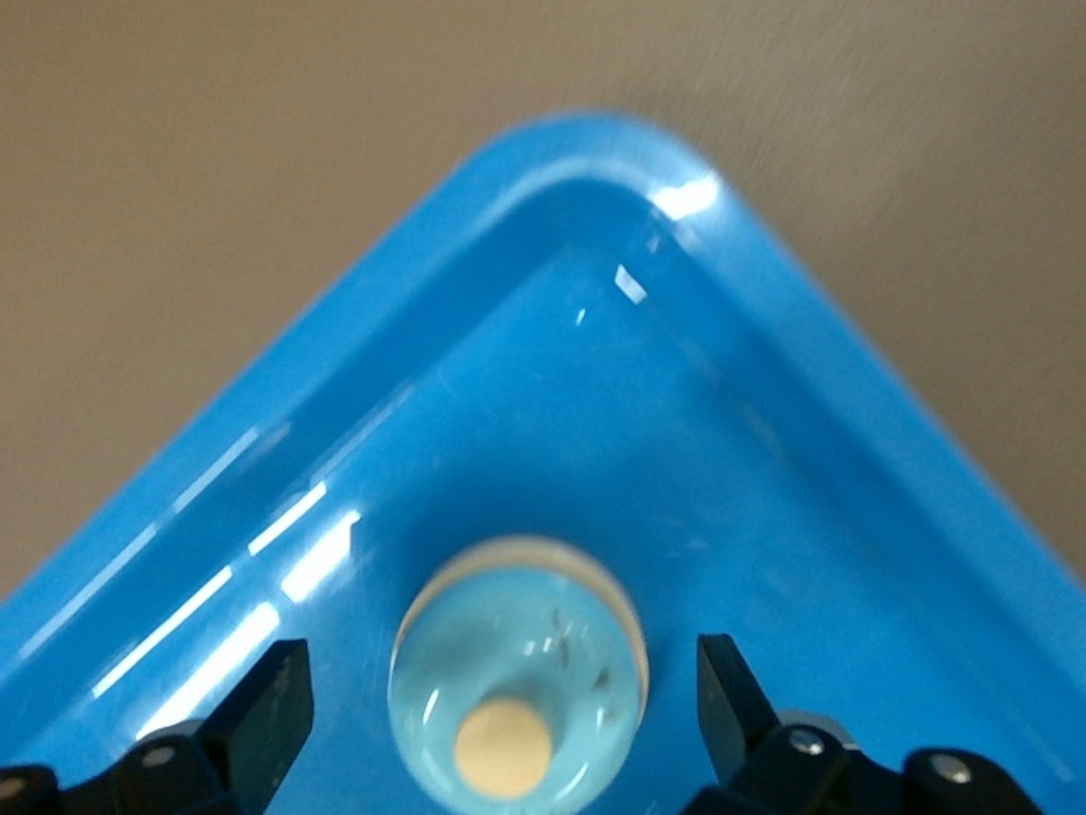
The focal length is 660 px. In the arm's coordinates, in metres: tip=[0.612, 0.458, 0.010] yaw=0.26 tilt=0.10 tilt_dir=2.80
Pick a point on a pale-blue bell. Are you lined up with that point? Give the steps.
Pale-blue bell: pixel (518, 680)
Spot straight below the gripper: (503, 649)
Offset right in the image ~ 0.007 m
Offset up in the image ~ 0.003 m
Image right, in the arm's axes = (cos(yaw), sin(yaw)) = (cos(0.26), sin(0.26)) = (0.966, 0.257)
Image up, in the arm's axes = (-sin(yaw), cos(yaw)) = (-0.257, 0.966)
Move = offset right * image right + offset up * image up = 0.007 * (0.966, 0.257) + 0.003 * (-0.257, 0.966) = (0.006, 0.005) m
Goal = tip + move = (0.612, 0.458) + (0.006, 0.005) = (0.618, 0.463) m
Length of the move = sqrt(0.006**2 + 0.005**2) = 0.008 m
Lined up (within 0.02 m)? 0.008 < 0.02, so yes
